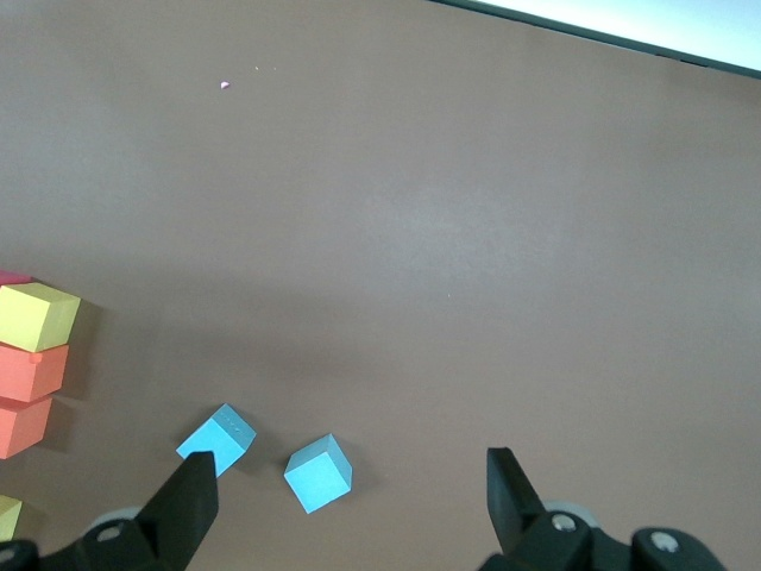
| the light blue cube at (x=318, y=472) aperture needed | 7.7cm. |
